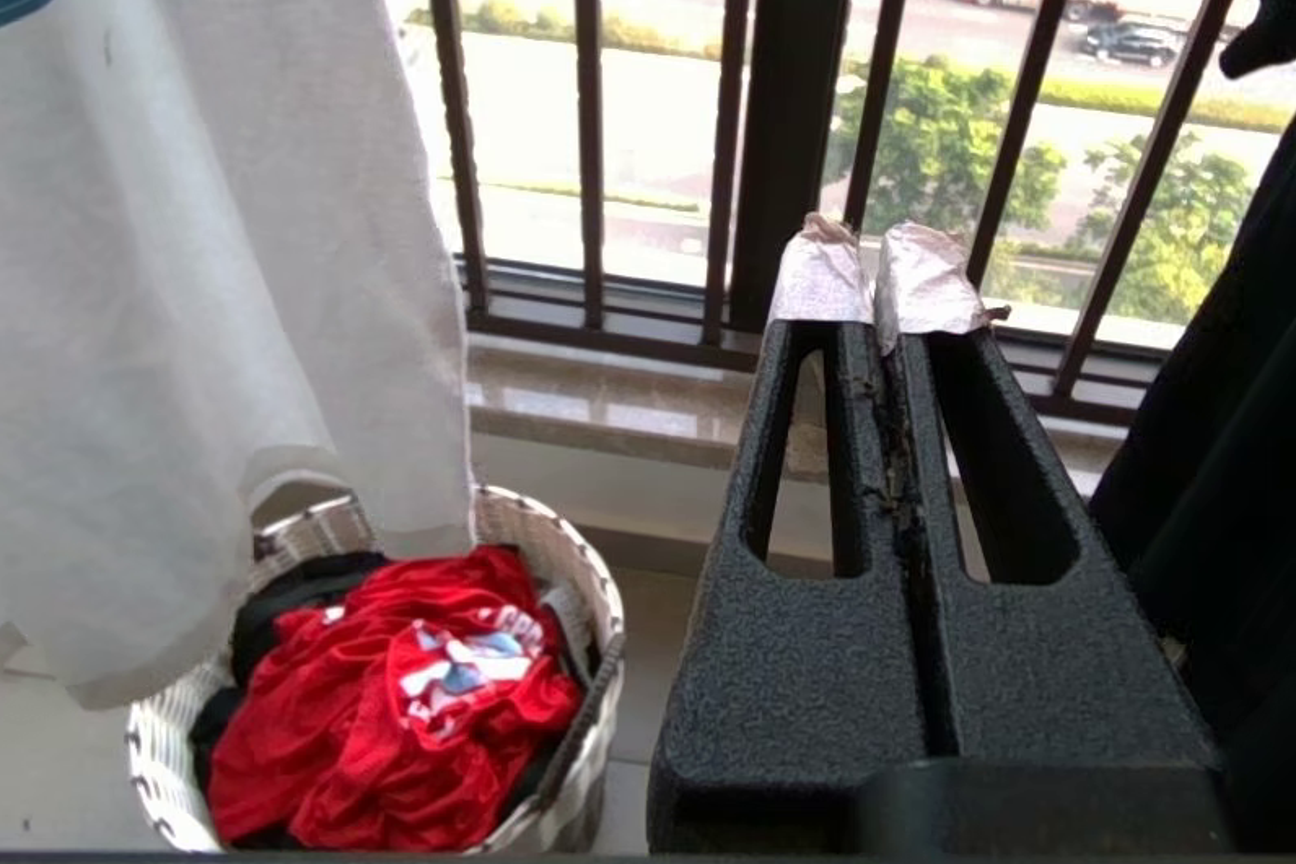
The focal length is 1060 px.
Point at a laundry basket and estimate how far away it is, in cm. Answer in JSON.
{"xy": [554, 824], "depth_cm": 78.8}
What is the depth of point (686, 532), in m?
1.275
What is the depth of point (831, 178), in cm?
103.6
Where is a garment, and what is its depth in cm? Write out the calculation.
Location: (409, 689)
Edge pixels: (246, 698), (580, 698)
Apparent span = 580 - 246 = 334 px
Actual span ≈ 25.9 cm
Distance = focal length * actual span / apparent span = 1060 * 25.9 / 334 = 82.2 cm
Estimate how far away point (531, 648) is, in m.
0.907
